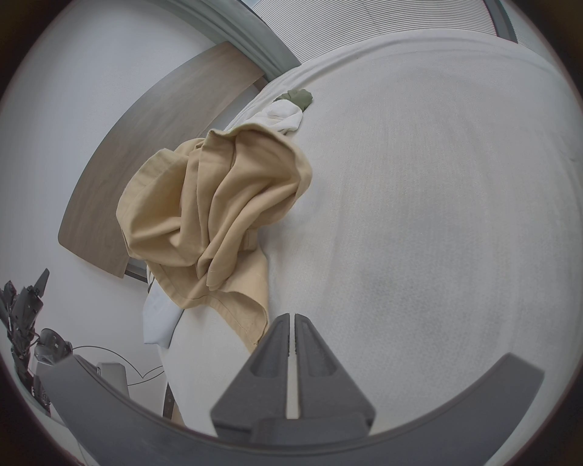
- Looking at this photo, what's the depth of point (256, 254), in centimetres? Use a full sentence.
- From the viewpoint of this photo, point (256, 254) is 14cm away.
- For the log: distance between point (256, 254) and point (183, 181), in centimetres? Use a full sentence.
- A straight line from point (256, 254) to point (183, 181) would be 10cm long.
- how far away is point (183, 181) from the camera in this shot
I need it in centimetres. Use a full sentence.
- The distance between the camera and point (183, 181) comes out to 13cm.
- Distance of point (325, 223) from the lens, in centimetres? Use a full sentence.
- In camera coordinates, point (325, 223) has a depth of 12cm.
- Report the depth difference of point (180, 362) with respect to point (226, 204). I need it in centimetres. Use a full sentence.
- The distance from the camera to point (180, 362) exceeds that to point (226, 204) by 4cm.
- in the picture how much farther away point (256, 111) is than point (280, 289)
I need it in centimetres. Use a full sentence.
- Relative to point (280, 289), point (256, 111) is further back by 35cm.
